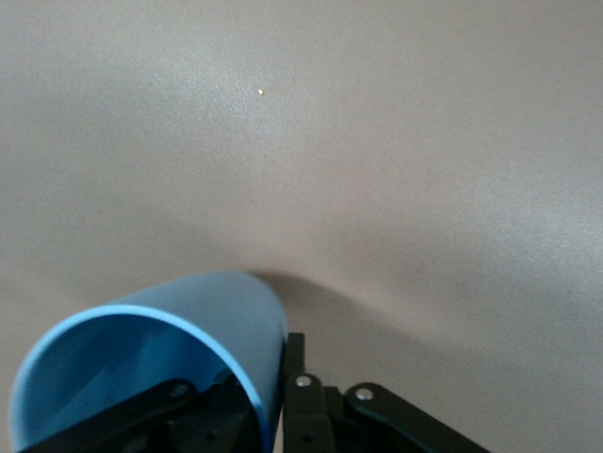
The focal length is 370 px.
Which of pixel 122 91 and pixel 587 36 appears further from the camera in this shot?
pixel 122 91

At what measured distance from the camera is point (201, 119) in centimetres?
21.3

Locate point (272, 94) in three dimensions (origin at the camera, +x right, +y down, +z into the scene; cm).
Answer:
(-1.8, -7.6, 20.5)

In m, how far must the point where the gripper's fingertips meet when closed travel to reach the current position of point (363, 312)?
0.070

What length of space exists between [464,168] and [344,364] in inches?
5.26

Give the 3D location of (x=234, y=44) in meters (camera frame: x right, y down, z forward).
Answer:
(-0.040, -0.104, 0.204)

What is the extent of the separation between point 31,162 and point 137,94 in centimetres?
8.6

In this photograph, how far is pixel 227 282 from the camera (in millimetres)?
179

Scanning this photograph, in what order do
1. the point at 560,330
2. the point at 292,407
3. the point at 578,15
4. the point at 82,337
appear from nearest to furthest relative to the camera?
the point at 292,407, the point at 82,337, the point at 578,15, the point at 560,330

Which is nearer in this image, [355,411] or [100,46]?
[355,411]

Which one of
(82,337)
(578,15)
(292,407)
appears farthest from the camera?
(578,15)

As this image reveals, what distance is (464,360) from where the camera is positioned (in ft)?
0.696

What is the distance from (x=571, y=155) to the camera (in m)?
0.189

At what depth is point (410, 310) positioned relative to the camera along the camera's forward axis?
0.696ft

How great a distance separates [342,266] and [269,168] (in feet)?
0.232

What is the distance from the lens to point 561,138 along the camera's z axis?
0.618 feet

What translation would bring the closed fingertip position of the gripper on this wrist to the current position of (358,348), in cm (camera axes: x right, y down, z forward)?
(4.3, 0.9, 5.6)

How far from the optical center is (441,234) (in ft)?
0.668

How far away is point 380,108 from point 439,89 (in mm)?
32

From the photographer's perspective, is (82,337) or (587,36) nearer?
(82,337)

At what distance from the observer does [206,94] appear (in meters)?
0.210

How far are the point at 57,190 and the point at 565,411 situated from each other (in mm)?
336

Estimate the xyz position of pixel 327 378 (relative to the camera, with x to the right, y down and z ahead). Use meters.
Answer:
(0.014, 0.092, 0.225)

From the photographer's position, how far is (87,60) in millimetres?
217

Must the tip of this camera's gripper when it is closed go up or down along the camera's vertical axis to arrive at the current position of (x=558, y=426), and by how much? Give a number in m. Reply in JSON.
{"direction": "down", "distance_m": 0.051}

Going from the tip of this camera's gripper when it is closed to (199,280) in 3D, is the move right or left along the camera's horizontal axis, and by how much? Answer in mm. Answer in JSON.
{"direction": "left", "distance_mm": 41}

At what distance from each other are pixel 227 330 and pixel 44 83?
21.1cm
